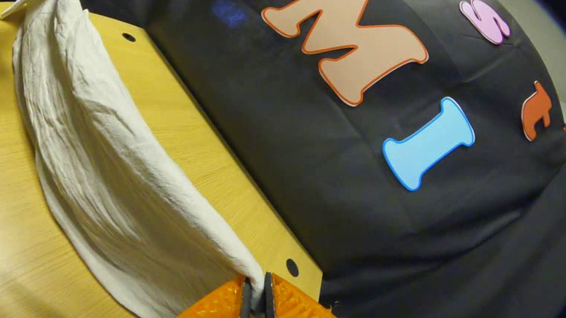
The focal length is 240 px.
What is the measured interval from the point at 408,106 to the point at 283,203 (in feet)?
1.570

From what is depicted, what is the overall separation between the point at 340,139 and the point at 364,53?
0.893 ft

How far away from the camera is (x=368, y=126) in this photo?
0.600 meters

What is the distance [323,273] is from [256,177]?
1.415ft

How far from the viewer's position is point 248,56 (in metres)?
0.599

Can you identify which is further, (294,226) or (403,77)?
(294,226)

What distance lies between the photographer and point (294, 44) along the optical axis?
569 mm

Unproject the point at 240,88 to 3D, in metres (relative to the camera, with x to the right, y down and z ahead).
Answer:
(-0.116, -0.228, 0.644)

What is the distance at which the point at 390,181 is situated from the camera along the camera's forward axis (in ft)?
2.004

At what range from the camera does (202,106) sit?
2.244 feet

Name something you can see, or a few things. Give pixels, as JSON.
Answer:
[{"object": "trousers", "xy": [107, 170]}]

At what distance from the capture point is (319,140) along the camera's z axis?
63.2 centimetres

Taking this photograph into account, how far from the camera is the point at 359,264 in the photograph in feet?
2.204

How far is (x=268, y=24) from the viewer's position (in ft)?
1.795

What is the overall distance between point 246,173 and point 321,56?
428 mm

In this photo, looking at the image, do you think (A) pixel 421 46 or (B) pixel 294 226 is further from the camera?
(B) pixel 294 226

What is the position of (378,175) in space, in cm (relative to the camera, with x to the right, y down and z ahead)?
(26.3, 4.8, 61.4)
